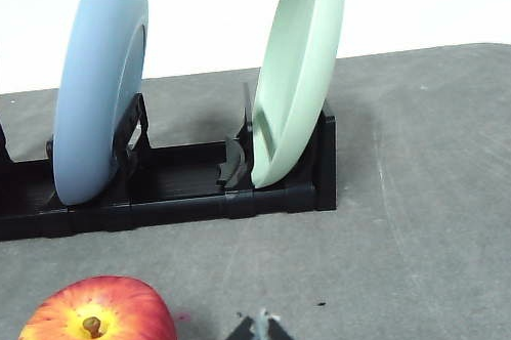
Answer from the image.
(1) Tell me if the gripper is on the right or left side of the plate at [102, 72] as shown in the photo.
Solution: right
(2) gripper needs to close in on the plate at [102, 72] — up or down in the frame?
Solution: up
